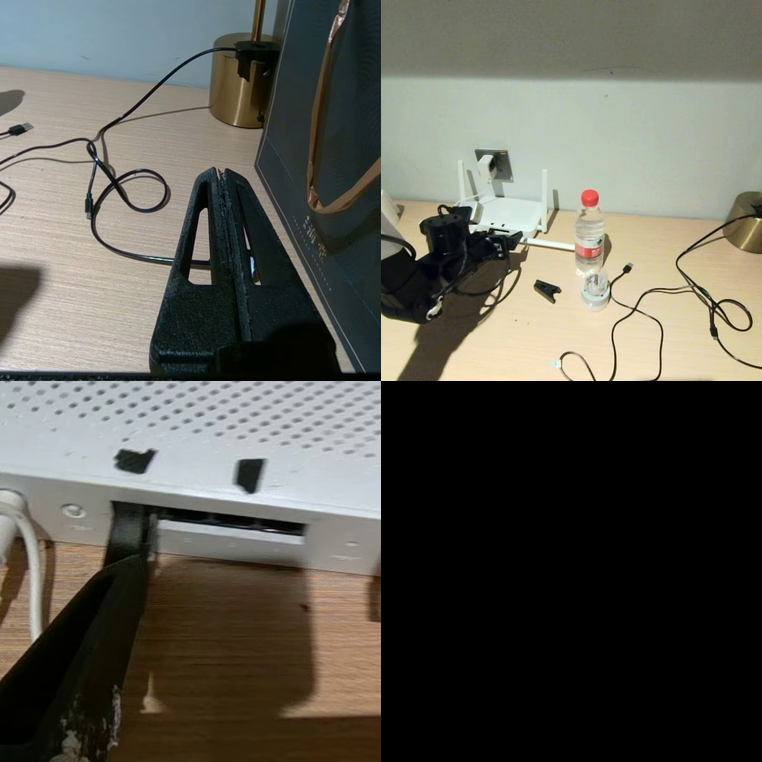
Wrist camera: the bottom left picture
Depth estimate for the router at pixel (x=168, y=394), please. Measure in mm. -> The router at pixel (x=168, y=394) sits about 170 mm away.
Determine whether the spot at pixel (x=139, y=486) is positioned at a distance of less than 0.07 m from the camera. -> no
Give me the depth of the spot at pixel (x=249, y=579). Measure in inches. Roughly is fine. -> Somewhere near 7 in.
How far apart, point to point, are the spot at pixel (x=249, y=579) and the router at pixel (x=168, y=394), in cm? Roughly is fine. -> Estimated: 6 cm.
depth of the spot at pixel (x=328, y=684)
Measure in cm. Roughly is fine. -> 16 cm from the camera.
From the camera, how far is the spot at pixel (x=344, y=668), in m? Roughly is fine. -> It's about 0.17 m away.
